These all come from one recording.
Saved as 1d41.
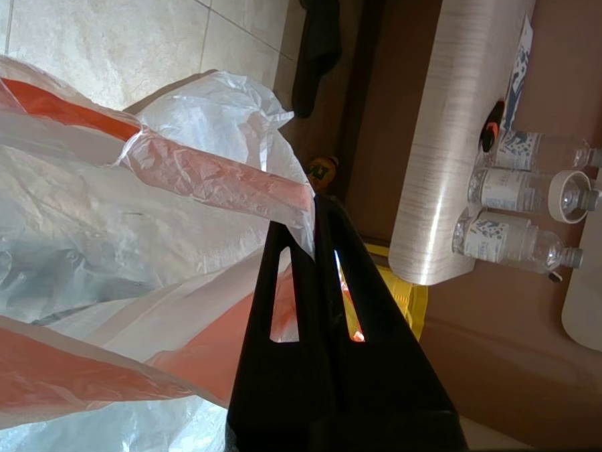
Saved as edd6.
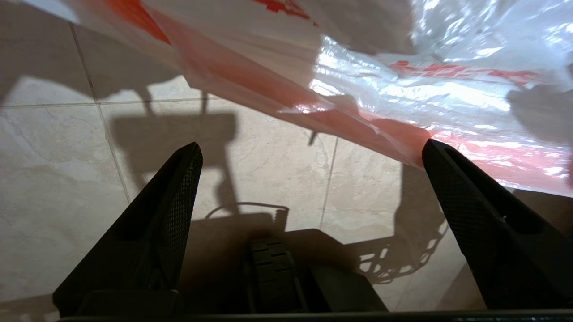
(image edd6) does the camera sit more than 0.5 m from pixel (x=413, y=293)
Yep.
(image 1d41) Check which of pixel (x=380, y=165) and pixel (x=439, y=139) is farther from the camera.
Pixel (x=380, y=165).
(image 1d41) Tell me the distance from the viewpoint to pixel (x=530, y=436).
0.949 m.
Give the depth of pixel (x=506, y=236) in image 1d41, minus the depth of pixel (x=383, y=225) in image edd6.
0.140 m.
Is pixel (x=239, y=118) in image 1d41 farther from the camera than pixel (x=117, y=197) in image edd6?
Yep.
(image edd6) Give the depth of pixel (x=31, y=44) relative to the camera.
0.280 m.
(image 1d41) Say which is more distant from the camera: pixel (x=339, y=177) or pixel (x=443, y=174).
Pixel (x=339, y=177).
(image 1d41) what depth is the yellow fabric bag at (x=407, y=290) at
0.740 m.
